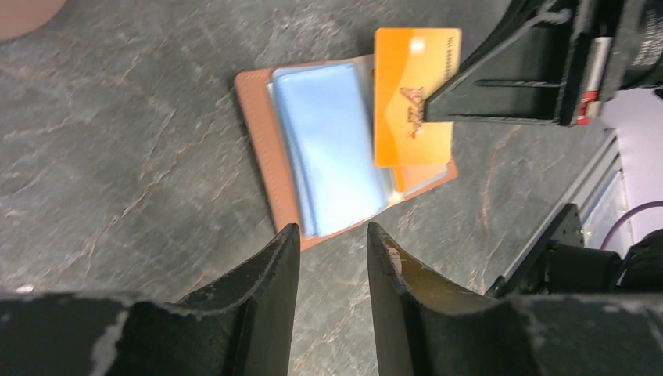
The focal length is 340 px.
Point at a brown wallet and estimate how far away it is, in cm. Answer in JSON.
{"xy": [252, 81], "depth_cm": 17.5}
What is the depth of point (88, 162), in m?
0.142
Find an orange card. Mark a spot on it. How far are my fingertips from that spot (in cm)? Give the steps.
Where the fingertips would meet: pixel (332, 231), depth ≈ 14.9 cm
Orange card: pixel (417, 52), depth ≈ 20.5 cm
Forward = object depth − fingertip depth = 20.5 − 14.9 = 5.6 cm
Right of the fingertips ≈ 5.1 cm
Down from the fingertips ≈ -10.1 cm
Straight-line distance = √(forward² + right² + down²) = √(5.6² + 5.1² + (-10.1)²) = 12.6 cm
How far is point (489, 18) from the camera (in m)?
0.320
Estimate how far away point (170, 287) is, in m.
0.162
